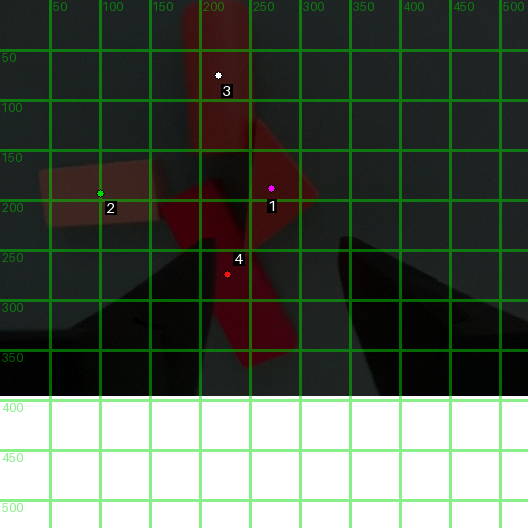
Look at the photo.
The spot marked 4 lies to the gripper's left.
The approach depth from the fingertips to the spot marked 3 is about 64 millimetres.
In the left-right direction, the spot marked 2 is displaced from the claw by 87 millimetres left.
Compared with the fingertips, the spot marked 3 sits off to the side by 25 millimetres left.
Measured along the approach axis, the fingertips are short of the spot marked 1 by 48 millimetres.
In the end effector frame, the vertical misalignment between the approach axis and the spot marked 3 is 50 millimetres up.
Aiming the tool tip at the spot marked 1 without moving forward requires 3 millimetres left and 5 millimetres up.
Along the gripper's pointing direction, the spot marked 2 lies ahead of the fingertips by 72 millimetres.
